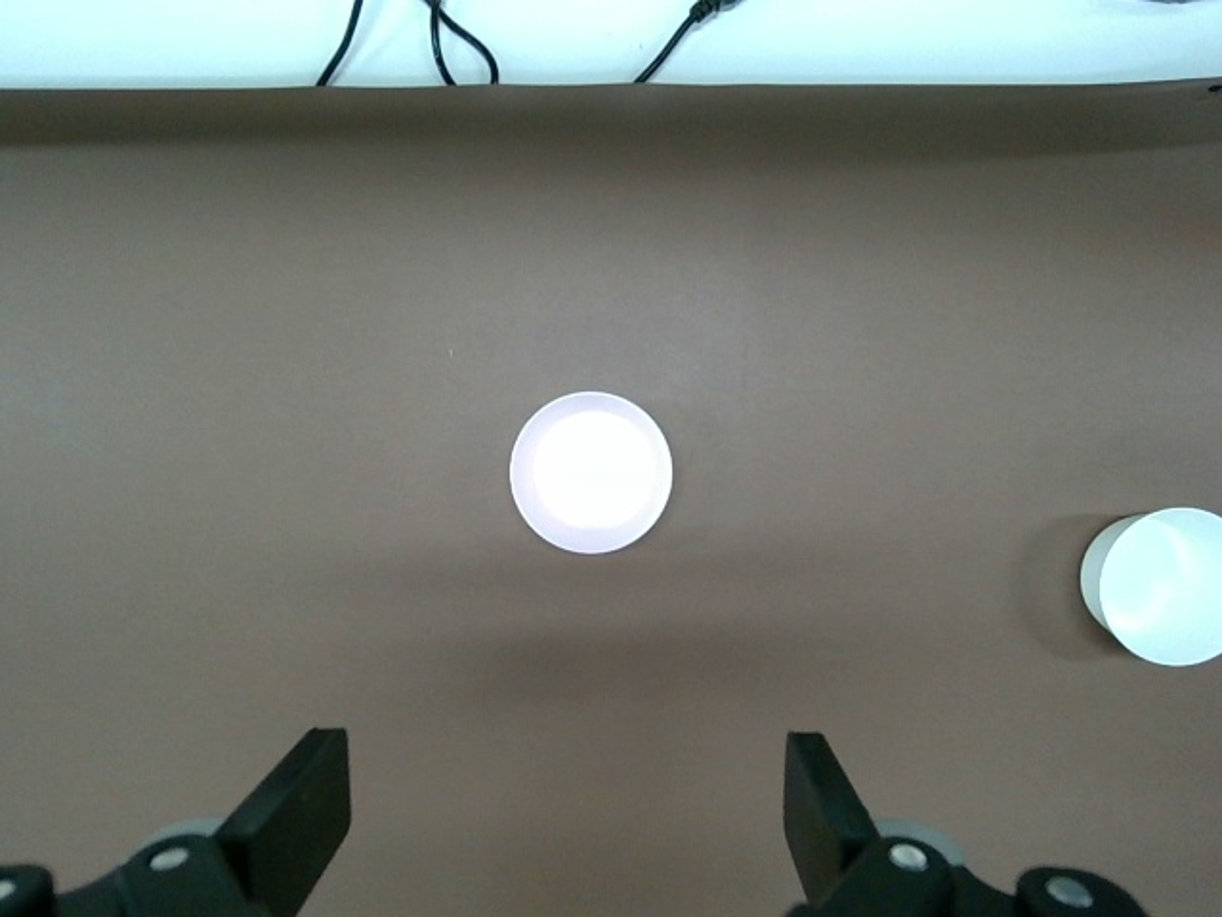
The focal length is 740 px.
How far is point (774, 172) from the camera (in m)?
0.580
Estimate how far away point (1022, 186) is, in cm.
57.8
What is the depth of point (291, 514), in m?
0.591
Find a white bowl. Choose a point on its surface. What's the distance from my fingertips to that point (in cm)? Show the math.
Where the fingertips would meet: at (570, 746), depth ≈ 16.4 cm
White bowl: at (1156, 587), depth ≈ 58.1 cm
Ahead = object depth - fingertip depth = 58.1 - 16.4 = 41.7 cm
Right of the fingertips ≈ 43.7 cm
Down from the fingertips ≈ 3.3 cm
Straight-line distance = √(ahead² + right² + down²) = √(41.7² + 43.7² + 3.3²) = 60.5 cm
